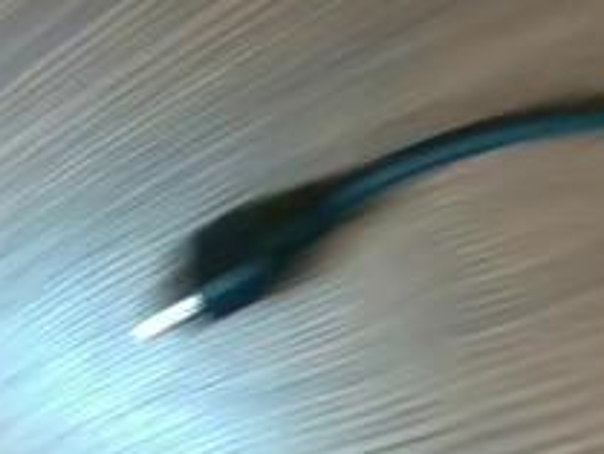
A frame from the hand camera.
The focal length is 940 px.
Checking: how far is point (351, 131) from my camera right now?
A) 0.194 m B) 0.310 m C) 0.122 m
A)
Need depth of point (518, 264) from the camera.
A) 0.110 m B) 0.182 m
B)
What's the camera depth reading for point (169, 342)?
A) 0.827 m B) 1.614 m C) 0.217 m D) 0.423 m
C)
